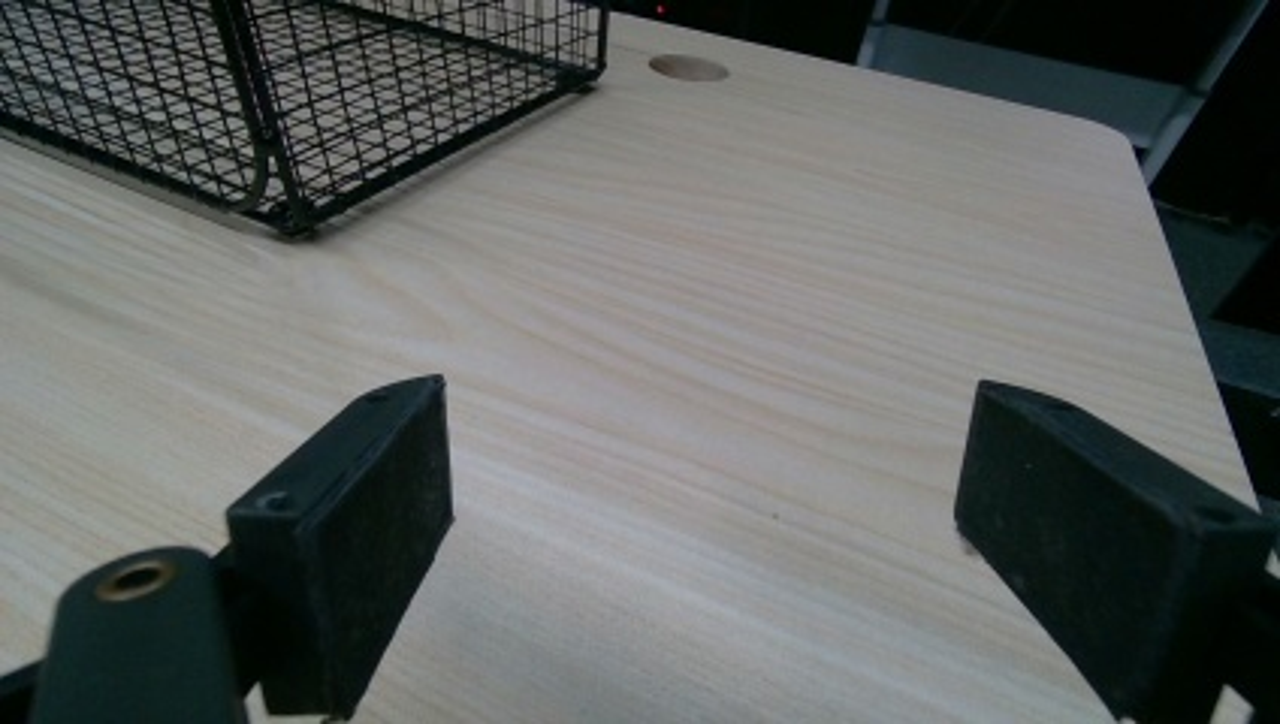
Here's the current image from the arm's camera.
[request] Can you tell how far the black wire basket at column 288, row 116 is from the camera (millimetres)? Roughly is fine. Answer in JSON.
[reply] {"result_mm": 278}
